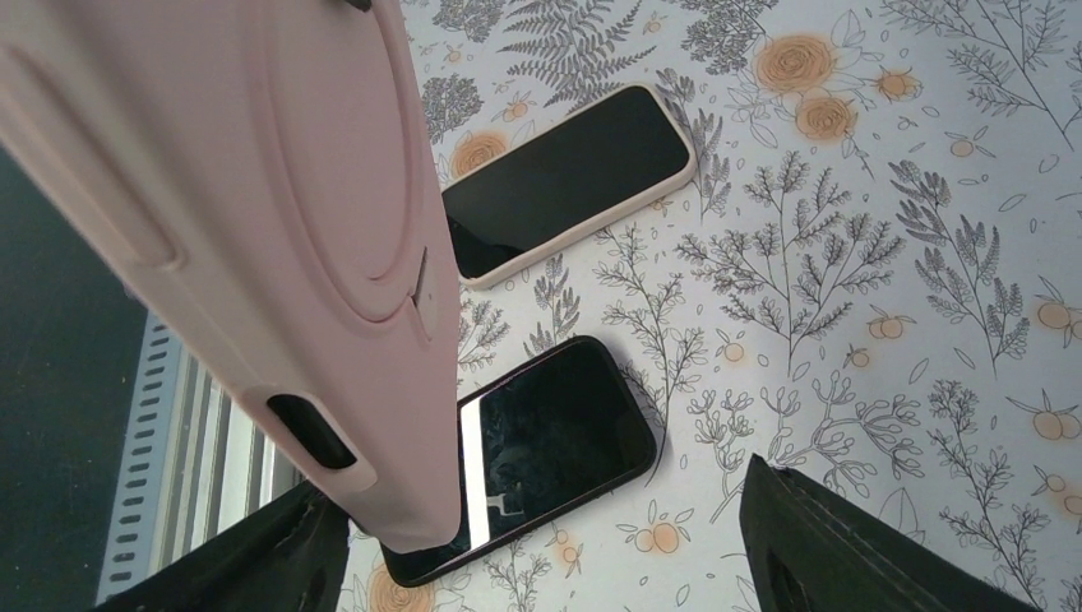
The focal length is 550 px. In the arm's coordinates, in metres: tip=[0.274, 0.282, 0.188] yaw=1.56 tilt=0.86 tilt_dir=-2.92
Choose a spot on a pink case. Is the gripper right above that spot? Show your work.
Pink case: pixel (212, 121)
Going straight down, the gripper lands at: (660, 521)
Offset right in the image ≈ -0.010 m
Offset up in the image ≈ 0.027 m
Image right, in the arm's axes = (cos(yaw), sin(yaw)) = (cos(1.56), sin(1.56)) = (0.011, 1.000)
Image up, in the arm's axes = (-sin(yaw), cos(yaw)) = (-1.000, 0.011)
Move = offset right × image right + offset up × image up = -0.010 × (0.011, 1.000) + 0.027 × (-1.000, 0.011) = (-0.027, -0.010) m
Target = tip + move = (0.274, 0.282) + (-0.027, -0.010) = (0.247, 0.272) m
Distance to move = √((-0.027)² + (-0.010)²) = 0.029 m
Lined up (within 0.02 m)? 0.029 ≥ 0.02, so no
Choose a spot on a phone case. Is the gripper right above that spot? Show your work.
Phone case: pixel (602, 219)
Going straight down, the gripper lands at: (660, 521)
Offset right in the image ≈ -0.019 m
Offset up in the image ≈ 0.156 m
Image right, in the arm's axes = (cos(yaw), sin(yaw)) = (cos(1.56), sin(1.56)) = (0.011, 1.000)
Image up, in the arm's axes = (-sin(yaw), cos(yaw)) = (-1.000, 0.011)
Move = offset right × image right + offset up × image up = -0.019 × (0.011, 1.000) + 0.156 × (-1.000, 0.011) = (-0.156, -0.017) m
Target = tip + move = (0.274, 0.282) + (-0.156, -0.017) = (0.118, 0.265) m
Distance to move = √((-0.156)² + (-0.017)²) = 0.157 m
Lined up (within 0.02 m)? 0.157 ≥ 0.02, so no
